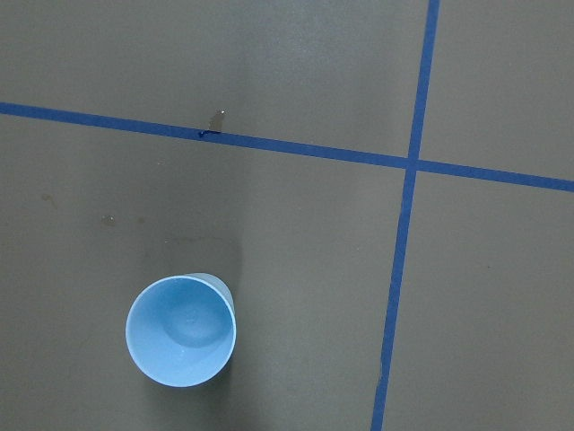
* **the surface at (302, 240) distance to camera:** 37 centimetres.
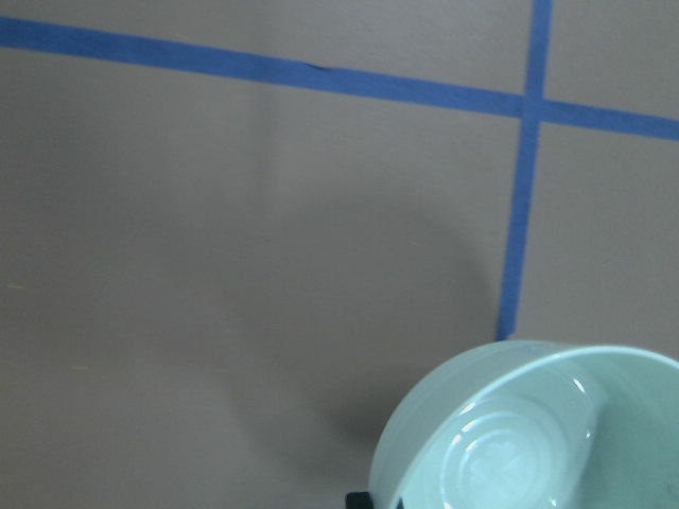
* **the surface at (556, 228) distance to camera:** 23 centimetres.
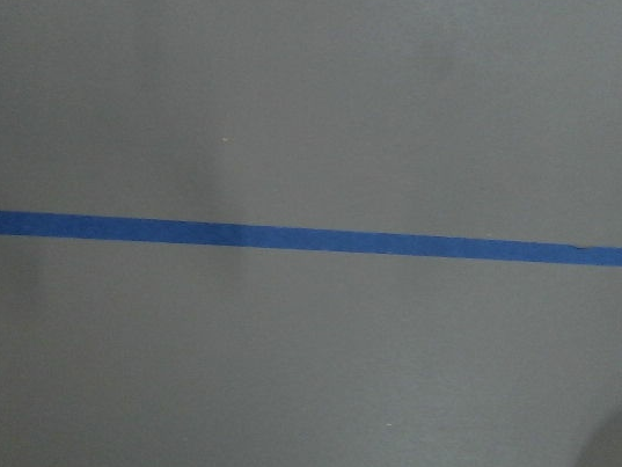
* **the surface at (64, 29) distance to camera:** 23 centimetres.
